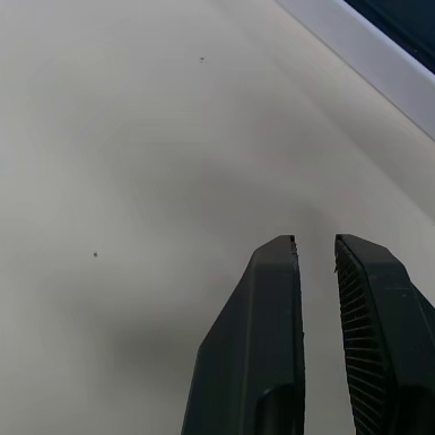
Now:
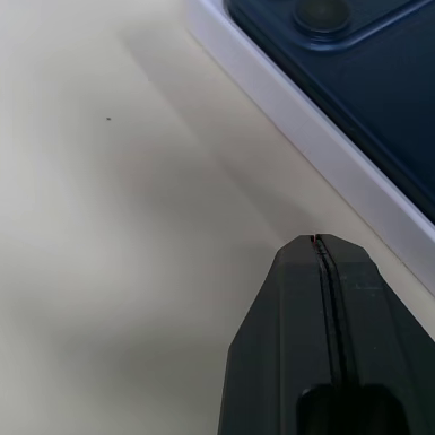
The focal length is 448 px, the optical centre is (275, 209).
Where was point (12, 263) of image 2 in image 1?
[136, 173]
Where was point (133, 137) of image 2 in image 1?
[225, 72]
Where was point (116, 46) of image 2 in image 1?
[202, 0]
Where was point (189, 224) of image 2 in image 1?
[279, 138]
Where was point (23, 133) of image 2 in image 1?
[132, 72]
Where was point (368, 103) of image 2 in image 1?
[430, 29]
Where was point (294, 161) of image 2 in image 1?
[363, 87]
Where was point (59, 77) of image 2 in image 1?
[156, 27]
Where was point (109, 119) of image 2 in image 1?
[202, 58]
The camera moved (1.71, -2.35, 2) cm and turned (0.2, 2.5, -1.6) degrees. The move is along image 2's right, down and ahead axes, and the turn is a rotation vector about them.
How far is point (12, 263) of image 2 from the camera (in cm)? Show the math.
Match in image 1: (136, 173)
Lens distortion: small
Without the rotation = (136, 173) rotated by (-0.2, -2.5, 1.6) degrees = (115, 170)
Shift in x = 115 - 12 = 103 px
Pixels from centre = 115 - 275 = -160 px
Depth = (focal length * move right - pixels from centre * move ahead) / shift = (448 * 1.71 - (-160) * 2) / 103 = (766.08 - (-320)) / 103 = 1086.08 / 103 = 10.5 cm
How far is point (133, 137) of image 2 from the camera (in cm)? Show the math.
Match in image 1: (225, 72)
Lens distortion: small
Without the rotation = (225, 72) rotated by (-0.2, -2.5, 1.6) degrees = (209, 71)
Shift in x = 209 - 133 = 76 px
Pixels from centre = 209 - 275 = -66 px
Depth = (focal length * move right - pixels from centre * move ahead) / shift = (448 * 1.71 - (-66) * 2) / 76 = (766.08 - (-132)) / 76 = 898.08 / 76 = 11.8 cm
